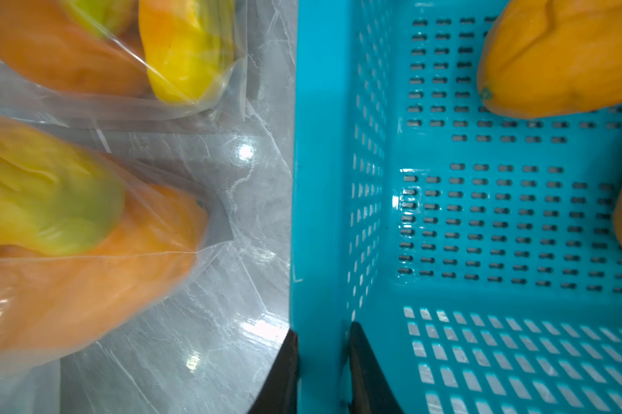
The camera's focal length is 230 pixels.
**Were the photo reflected across its horizontal midline, where would the mango near x=576, y=53 end up, left or right?**
Right.

**Suppose a grasp at the current spot misses the mango near x=576, y=53. Seen from the camera, which side of the mango near x=576, y=53 did the empty grasp land on, left or right?**
Left.

